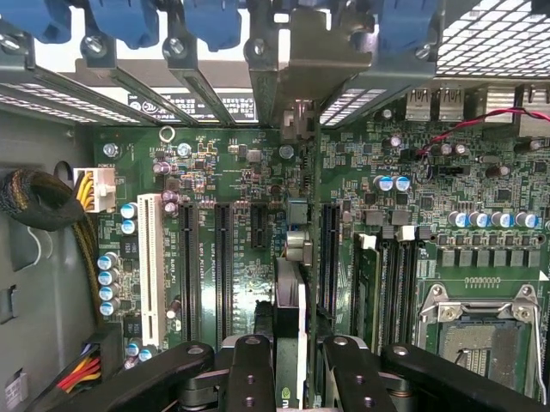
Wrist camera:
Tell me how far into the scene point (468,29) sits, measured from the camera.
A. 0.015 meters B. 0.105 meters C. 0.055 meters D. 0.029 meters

B

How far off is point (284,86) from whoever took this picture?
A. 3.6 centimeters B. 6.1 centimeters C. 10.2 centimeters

C

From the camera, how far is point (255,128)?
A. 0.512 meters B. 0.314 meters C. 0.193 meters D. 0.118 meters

C

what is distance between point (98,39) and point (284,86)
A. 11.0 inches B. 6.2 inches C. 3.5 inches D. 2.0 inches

D

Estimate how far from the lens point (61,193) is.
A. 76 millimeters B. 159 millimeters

B

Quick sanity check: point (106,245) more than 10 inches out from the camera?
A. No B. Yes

A

